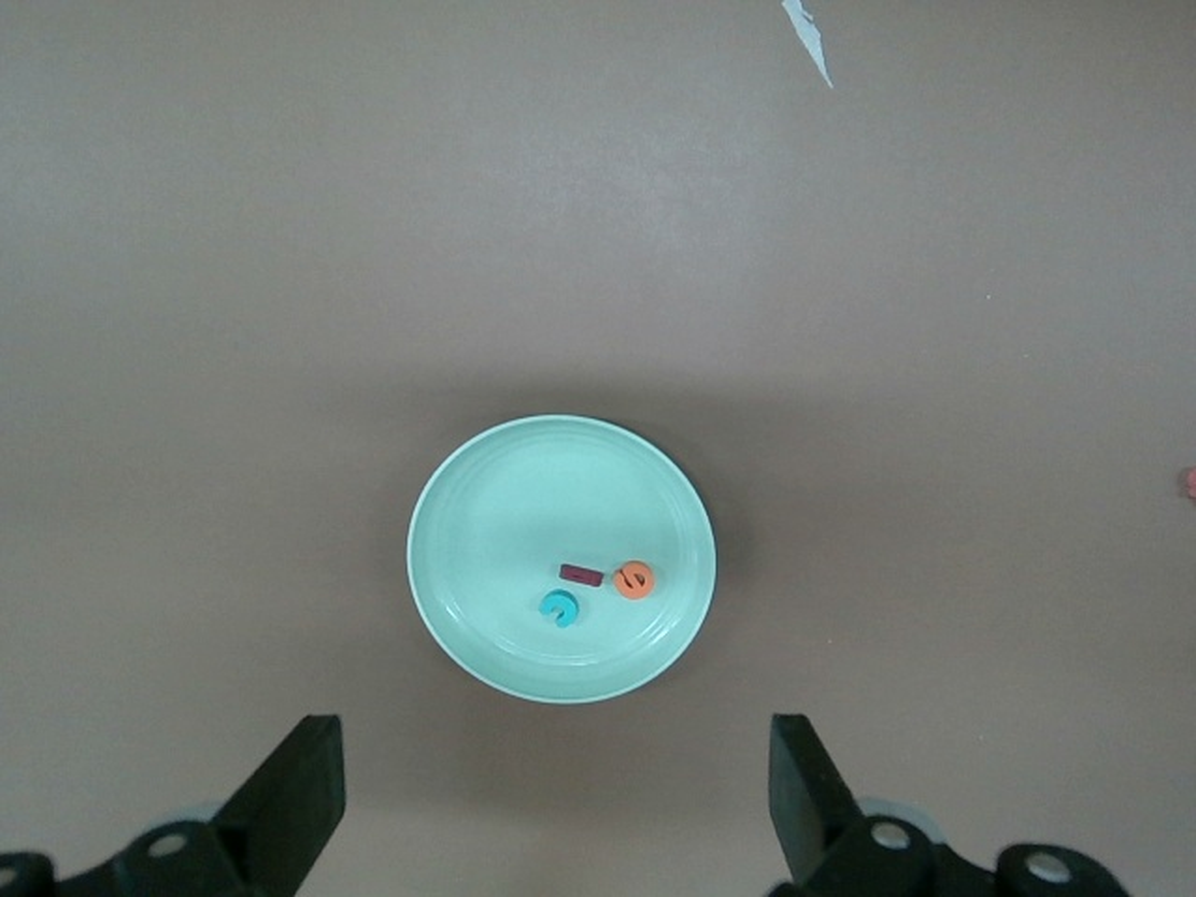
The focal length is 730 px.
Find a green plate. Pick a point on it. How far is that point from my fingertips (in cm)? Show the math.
Where the fingertips would meet: at (558, 730), depth ≈ 16.4 cm
Green plate: at (542, 494), depth ≈ 47.6 cm
Ahead = object depth − fingertip depth = 47.6 − 16.4 = 31.2 cm
Right of the fingertips ≈ -3.0 cm
Down from the fingertips ≈ -3.8 cm
Straight-line distance = √(ahead² + right² + down²) = √(31.2² + (-3.0)² + (-3.8)²) = 31.6 cm
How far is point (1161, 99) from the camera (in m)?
0.411
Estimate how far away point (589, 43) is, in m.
0.416
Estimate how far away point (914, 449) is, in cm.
46.4
